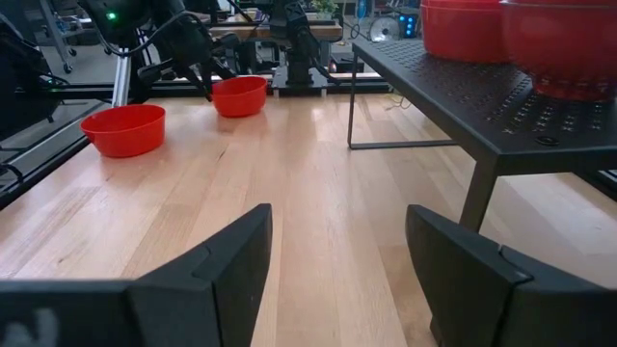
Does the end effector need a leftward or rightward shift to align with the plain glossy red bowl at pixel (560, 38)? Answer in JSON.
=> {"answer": "right"}
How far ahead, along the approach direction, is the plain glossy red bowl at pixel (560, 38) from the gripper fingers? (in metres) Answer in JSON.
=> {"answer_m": 0.101}
